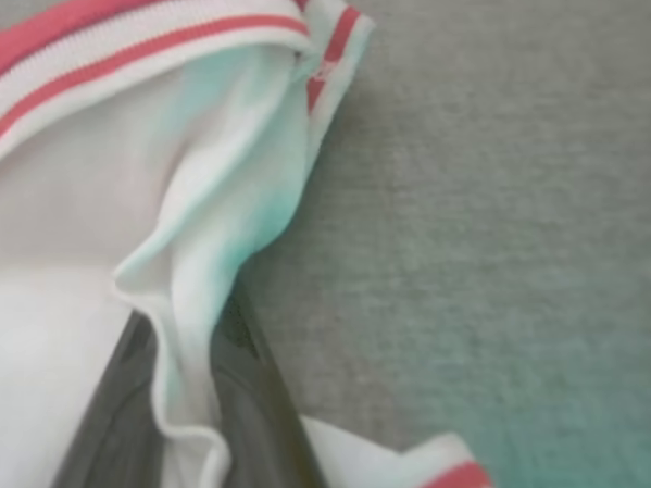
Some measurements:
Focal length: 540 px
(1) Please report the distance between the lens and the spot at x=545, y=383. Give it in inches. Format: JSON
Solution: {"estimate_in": 3.6}
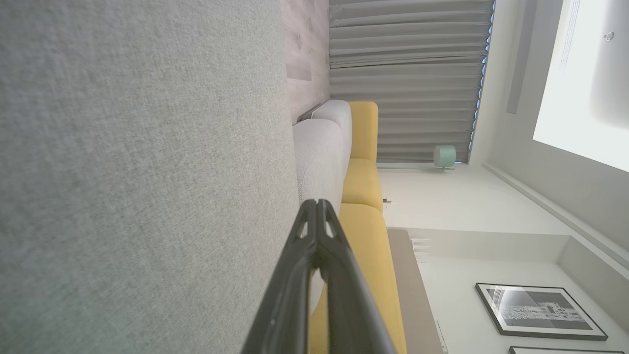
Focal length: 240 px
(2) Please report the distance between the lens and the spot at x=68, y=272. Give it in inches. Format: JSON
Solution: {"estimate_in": 3.6}
